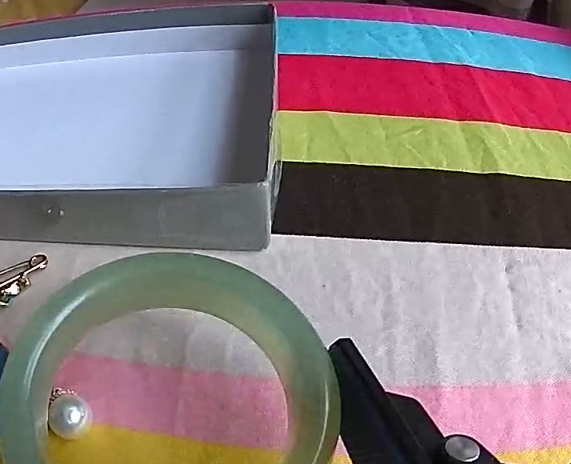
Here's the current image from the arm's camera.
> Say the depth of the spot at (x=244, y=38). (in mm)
289 mm.
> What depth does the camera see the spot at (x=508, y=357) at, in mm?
155 mm.
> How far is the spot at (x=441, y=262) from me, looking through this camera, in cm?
18.4 cm.
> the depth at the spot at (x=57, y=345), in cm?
10.1 cm.
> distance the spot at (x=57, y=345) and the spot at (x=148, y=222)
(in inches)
3.0 in.
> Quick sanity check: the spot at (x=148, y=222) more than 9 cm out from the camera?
Yes.
